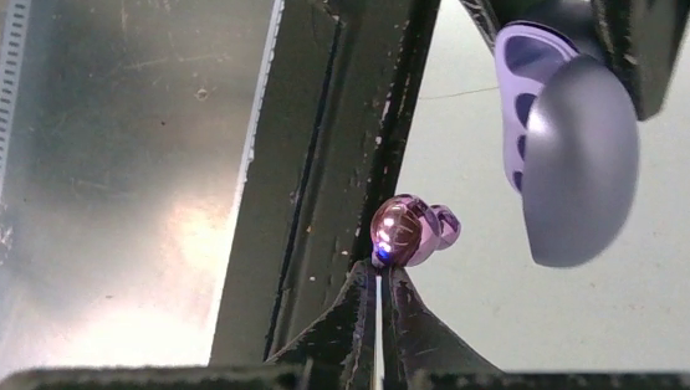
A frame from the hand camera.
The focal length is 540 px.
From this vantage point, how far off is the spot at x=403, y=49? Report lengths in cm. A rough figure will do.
Its depth is about 42 centimeters.

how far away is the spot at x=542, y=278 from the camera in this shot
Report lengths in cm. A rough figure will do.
Around 37 centimeters.

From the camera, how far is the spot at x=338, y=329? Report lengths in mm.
I'd say 93 millimeters.

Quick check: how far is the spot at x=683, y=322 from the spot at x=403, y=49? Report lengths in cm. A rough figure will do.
I'd say 28 centimeters.

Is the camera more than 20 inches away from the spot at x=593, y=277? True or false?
false

